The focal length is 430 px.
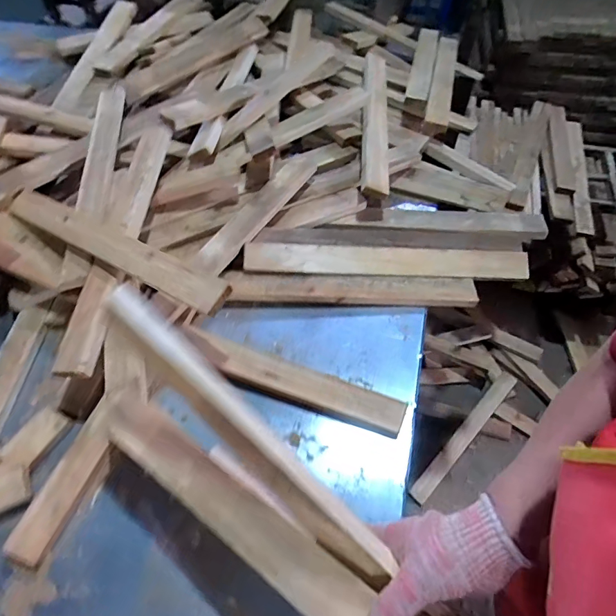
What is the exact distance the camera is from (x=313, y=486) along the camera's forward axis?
1.263 ft

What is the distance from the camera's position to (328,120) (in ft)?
3.059

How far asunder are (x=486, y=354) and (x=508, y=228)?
794 mm

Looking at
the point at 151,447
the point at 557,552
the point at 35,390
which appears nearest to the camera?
the point at 557,552

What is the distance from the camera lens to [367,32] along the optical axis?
4.511 feet

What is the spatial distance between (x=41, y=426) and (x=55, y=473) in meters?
0.084

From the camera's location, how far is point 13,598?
1.699 ft

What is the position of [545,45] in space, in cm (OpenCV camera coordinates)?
(91.4, -101.0, 166.5)

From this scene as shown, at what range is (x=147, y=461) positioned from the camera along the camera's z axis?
0.463 meters

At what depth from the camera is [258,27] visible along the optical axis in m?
1.226

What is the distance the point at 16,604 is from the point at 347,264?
0.654 m

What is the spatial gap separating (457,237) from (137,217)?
0.587 m

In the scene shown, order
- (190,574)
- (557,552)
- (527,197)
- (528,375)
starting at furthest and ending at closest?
(528,375) > (527,197) > (190,574) > (557,552)

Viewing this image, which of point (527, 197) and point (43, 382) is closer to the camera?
point (43, 382)

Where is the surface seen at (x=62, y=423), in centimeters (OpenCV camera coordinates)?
(-35.6, 16.7, 62.9)

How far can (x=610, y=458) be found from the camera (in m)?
0.249

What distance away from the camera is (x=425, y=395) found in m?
1.470

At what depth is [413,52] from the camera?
1300mm

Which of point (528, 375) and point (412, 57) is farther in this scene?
point (528, 375)

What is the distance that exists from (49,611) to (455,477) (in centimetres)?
111.4

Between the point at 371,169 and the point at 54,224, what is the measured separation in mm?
595

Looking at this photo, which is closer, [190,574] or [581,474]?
[581,474]

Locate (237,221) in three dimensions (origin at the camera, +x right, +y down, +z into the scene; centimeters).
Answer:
(-12.6, -15.5, 77.8)
